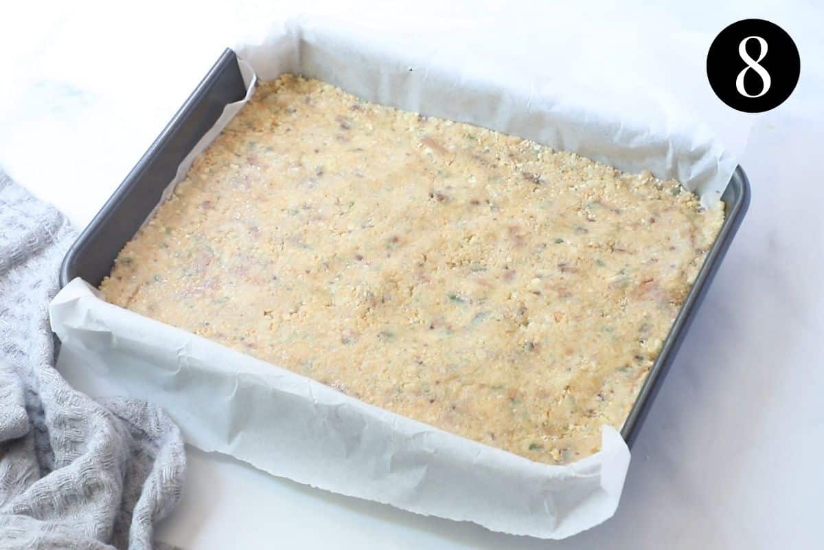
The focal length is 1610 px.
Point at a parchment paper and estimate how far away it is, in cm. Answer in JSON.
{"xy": [351, 425], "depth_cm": 72.4}
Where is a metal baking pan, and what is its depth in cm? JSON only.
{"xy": [203, 119], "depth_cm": 85.2}
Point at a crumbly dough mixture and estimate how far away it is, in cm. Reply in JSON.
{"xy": [421, 268], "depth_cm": 80.5}
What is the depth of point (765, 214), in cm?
87.4
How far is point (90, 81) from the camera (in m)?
0.936
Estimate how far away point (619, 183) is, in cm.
83.8
